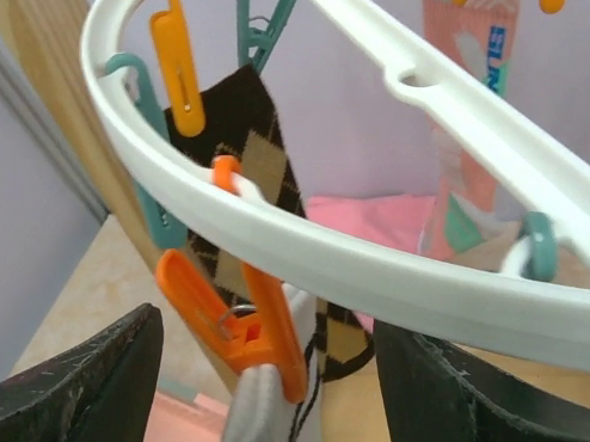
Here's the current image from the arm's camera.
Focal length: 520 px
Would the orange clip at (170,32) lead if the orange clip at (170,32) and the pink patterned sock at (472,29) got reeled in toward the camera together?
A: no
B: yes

B

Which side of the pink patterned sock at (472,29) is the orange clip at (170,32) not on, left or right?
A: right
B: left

A

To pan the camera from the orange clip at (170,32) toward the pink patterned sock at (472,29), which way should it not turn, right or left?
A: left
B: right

A

